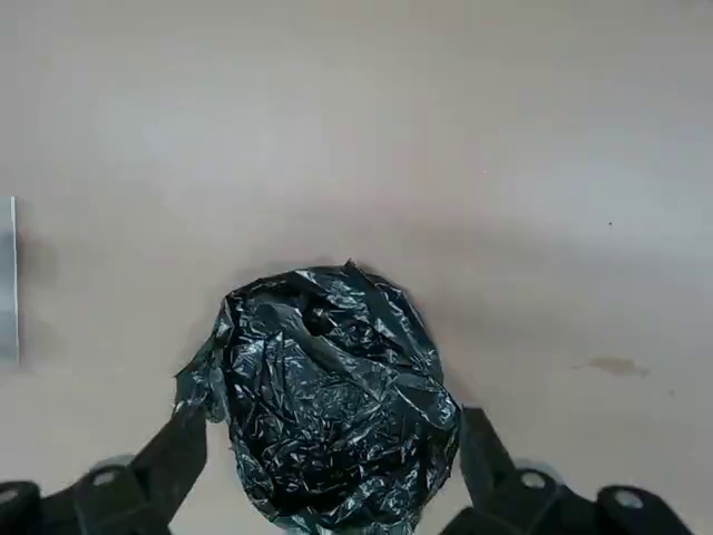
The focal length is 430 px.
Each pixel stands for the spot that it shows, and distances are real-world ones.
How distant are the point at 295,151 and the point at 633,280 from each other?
459mm

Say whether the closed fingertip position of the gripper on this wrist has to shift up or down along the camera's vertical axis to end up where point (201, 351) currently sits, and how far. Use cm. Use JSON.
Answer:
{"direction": "down", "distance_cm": 4.9}

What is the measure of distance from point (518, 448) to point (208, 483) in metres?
0.440

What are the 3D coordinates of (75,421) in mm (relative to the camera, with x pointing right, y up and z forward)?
(-395, -207, 598)

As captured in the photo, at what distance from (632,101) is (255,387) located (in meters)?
0.588

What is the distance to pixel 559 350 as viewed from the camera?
1.873 feet

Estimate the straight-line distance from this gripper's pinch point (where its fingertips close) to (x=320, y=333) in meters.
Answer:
0.324

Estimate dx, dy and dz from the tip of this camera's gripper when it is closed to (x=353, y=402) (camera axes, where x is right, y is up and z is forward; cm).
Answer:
(0.2, -12.3, 42.5)

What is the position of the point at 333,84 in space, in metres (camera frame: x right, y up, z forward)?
(-0.029, 0.225, 0.511)

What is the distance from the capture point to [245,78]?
0.511m

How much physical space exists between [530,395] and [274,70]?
52.9cm

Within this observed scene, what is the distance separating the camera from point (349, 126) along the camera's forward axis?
20.47 inches

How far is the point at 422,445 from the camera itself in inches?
22.81

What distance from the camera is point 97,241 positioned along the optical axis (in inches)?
21.60

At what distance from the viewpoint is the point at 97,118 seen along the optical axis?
0.521m

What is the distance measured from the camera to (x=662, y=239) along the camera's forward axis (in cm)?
54.2

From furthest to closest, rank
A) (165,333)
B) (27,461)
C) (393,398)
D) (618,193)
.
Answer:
(27,461) > (165,333) > (618,193) > (393,398)

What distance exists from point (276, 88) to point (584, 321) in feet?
1.598

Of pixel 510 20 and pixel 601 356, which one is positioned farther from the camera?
pixel 601 356

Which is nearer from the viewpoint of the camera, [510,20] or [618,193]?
[510,20]

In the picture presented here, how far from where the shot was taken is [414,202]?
53.6 centimetres

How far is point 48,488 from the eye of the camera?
2.030ft

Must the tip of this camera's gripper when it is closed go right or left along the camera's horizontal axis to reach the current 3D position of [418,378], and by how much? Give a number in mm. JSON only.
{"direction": "right", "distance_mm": 76}

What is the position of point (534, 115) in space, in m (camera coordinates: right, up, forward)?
(0.211, 0.190, 0.516)

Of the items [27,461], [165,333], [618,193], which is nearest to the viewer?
[618,193]

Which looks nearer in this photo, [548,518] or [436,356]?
[548,518]

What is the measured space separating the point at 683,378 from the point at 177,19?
2.580 ft
